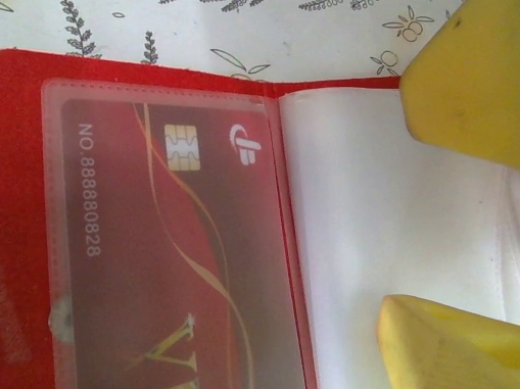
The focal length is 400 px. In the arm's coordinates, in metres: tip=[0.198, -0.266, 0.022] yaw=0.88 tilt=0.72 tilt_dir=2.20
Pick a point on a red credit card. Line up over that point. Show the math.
Red credit card: at (174, 320)
Spot straight below the gripper: (213, 318)
Offset right in the picture ~ -0.010 m
Offset up in the picture ~ 0.001 m
Picture right, in the arm's axes = (cos(yaw), sin(yaw)) = (cos(0.88), sin(0.88)) = (0.637, 0.771)
Picture up, in the arm's axes = (-sin(yaw), cos(yaw)) = (-0.771, 0.637)
Move = offset right * picture right + offset up * picture up = -0.010 * (0.637, 0.771) + 0.001 * (-0.771, 0.637) = (-0.007, -0.007) m
Goal = tip + move = (0.198, -0.266) + (-0.007, -0.007) = (0.191, -0.273) m
Length of the move = sqrt((-0.007)**2 + (-0.007)**2) = 0.010 m
Lined up already (within 0.02 m)? 0.010 < 0.02, so yes
